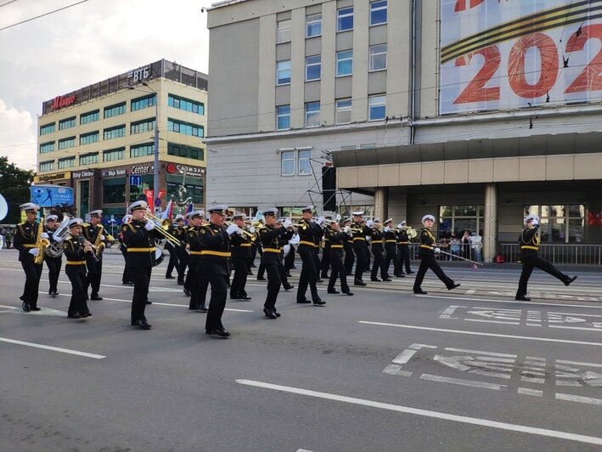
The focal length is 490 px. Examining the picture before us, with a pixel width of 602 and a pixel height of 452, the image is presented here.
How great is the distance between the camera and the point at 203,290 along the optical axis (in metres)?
9.01

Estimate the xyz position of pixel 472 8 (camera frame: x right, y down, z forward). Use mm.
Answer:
(9533, -12105, 27469)

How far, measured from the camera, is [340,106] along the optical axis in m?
31.6

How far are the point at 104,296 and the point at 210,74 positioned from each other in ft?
94.8

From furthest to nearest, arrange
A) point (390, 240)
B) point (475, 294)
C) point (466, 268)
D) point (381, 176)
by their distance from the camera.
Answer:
point (381, 176), point (466, 268), point (390, 240), point (475, 294)

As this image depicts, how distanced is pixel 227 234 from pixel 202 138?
5484 centimetres

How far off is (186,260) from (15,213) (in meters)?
57.6

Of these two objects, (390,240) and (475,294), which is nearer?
(475,294)

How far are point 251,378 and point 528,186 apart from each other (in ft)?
77.4

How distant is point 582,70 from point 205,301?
24.3 meters

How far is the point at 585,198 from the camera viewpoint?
25.6m

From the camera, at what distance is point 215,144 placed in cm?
3662

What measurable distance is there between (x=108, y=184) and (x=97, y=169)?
8.23 ft

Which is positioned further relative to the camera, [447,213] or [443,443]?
[447,213]

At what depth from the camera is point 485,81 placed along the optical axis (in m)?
27.2

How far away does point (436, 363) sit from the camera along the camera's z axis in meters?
5.73

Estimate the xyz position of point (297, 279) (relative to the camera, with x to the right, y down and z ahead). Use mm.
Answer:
(-102, 1612, 14773)

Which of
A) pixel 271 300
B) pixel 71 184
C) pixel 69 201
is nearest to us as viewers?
pixel 271 300

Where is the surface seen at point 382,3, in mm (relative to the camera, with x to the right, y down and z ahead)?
(4989, -13590, 30250)

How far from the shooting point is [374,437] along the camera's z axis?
3.77 m

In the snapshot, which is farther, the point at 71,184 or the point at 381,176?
the point at 71,184

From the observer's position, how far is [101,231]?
1088cm

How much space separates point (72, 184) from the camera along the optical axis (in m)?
63.9
